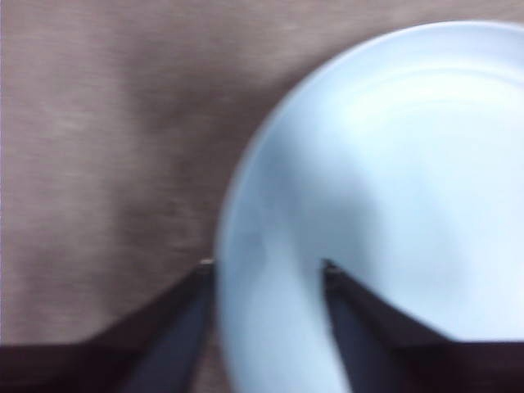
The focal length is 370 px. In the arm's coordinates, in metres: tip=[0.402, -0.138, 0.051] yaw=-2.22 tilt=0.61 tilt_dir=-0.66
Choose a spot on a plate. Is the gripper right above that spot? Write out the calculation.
Plate: pixel (385, 169)
Where the gripper would land: (270, 288)
Offset right in the image ~ 0.055 m
Offset up in the image ~ 0.055 m
Image right, in the arm's axes = (cos(yaw), sin(yaw)) = (cos(-2.22), sin(-2.22)) = (-0.605, -0.797)
Image up, in the arm's axes = (-sin(yaw), cos(yaw)) = (0.797, -0.605)
Move = offset right * image right + offset up * image up = 0.055 * (-0.605, -0.797) + 0.055 * (0.797, -0.605) = (0.011, -0.077) m
Goal = tip + move = (0.402, -0.138) + (0.011, -0.077) = (0.413, -0.215) m
Distance to move = sqrt(0.011**2 + (-0.077)**2) = 0.078 m
Lined up (within 0.02 m)? 0.078 >= 0.02, so no
